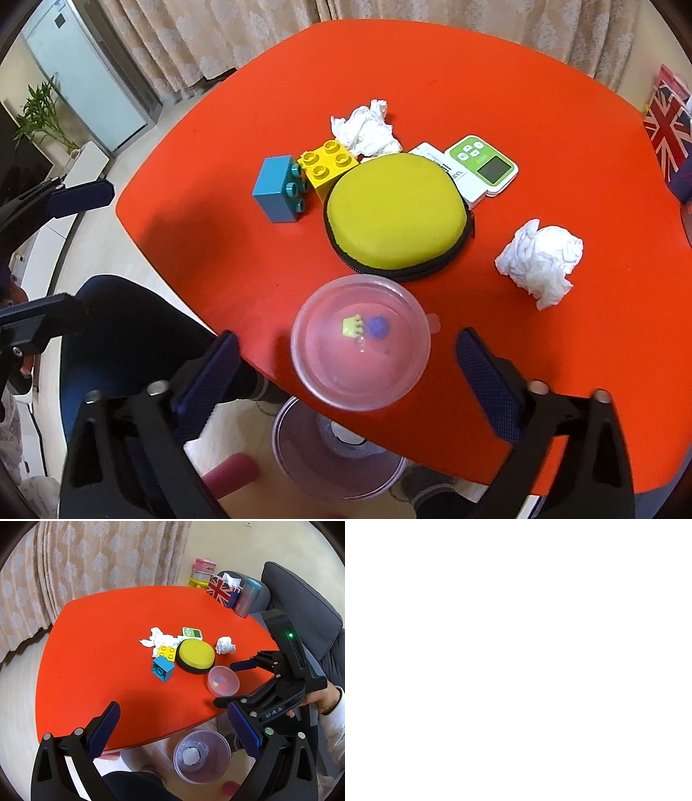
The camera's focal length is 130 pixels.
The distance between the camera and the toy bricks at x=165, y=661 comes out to 210 mm.
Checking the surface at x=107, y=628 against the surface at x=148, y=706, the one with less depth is the surface at x=148, y=706.
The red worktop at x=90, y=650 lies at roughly 233 mm from the camera.
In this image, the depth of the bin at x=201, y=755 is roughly 498 mm.
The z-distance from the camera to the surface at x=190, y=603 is 433 mm.
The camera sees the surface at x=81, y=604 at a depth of 342 mm.
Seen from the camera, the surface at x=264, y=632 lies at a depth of 427 mm.
